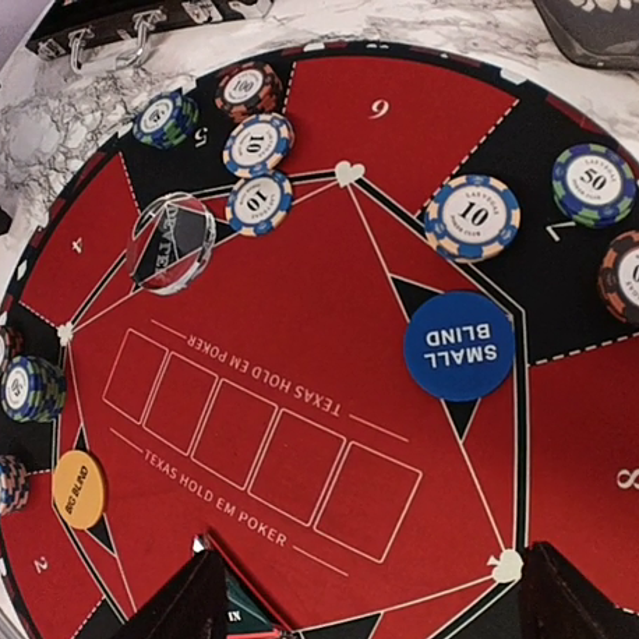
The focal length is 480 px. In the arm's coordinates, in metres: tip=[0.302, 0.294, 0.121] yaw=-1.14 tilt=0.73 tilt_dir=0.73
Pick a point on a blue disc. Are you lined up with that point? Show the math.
Blue disc: at (459, 345)
Going straight down, the gripper lands at: (437, 510)
Offset right in the picture ~ 0.013 m
Offset up in the picture ~ 0.071 m
Picture right, in the arm's axes = (cos(yaw), sin(yaw)) = (cos(-1.14), sin(-1.14)) = (0.418, -0.909)
Picture up, in the arm's axes = (-sin(yaw), cos(yaw)) = (0.909, 0.418)
Move = offset right * picture right + offset up * picture up = 0.013 * (0.418, -0.909) + 0.071 * (0.909, 0.418) = (0.070, 0.018) m
Target = tip + move = (0.302, 0.294) + (0.070, 0.018) = (0.372, 0.312) m
Distance to move = sqrt(0.070**2 + 0.018**2) = 0.072 m
Lined up (within 0.02 m)? 0.072 >= 0.02, so no
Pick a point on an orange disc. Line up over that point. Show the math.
Orange disc: at (77, 489)
Going straight down, the gripper lands at: (437, 510)
Offset right in the picture ~ -0.210 m
Offset up in the picture ~ -0.004 m
Picture right, in the arm's axes = (cos(yaw), sin(yaw)) = (cos(-1.14), sin(-1.14)) = (0.418, -0.909)
Picture up, in the arm's axes = (-sin(yaw), cos(yaw)) = (0.909, 0.418)
Move = offset right * picture right + offset up * picture up = -0.210 * (0.418, -0.909) + (-0.004) * (0.909, 0.418) = (-0.091, 0.189) m
Target = tip + move = (0.302, 0.294) + (-0.091, 0.189) = (0.211, 0.483) m
Distance to move = sqrt((-0.091)**2 + 0.189**2) = 0.210 m
Lined up already (within 0.02 m)? 0.210 >= 0.02, so no
